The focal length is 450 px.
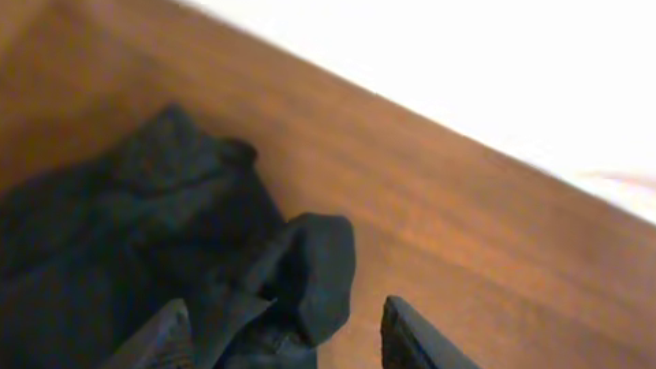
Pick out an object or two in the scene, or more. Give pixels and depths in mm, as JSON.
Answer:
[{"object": "black garment", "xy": [111, 286], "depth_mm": 342}]

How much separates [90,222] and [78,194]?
0.027 meters

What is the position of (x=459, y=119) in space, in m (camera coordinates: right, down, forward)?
(0.146, -0.073, 0.506)

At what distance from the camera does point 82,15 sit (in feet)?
1.510

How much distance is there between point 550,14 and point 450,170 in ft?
0.663

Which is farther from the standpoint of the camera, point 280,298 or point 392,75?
point 392,75

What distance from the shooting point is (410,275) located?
1.527 feet

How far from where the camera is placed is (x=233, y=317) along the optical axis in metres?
0.328

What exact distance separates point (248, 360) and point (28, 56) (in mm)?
381

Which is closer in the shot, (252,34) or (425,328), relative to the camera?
(425,328)

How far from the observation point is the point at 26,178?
40.2 cm

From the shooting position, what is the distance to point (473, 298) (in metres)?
0.474

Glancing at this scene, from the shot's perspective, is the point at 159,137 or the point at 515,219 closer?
the point at 159,137

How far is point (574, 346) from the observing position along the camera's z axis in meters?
0.486

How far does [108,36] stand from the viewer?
461 millimetres

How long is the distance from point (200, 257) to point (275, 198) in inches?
4.13

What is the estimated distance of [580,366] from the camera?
1.577 ft

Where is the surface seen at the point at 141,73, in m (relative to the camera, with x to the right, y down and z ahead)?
(-0.202, -0.120, 0.458)
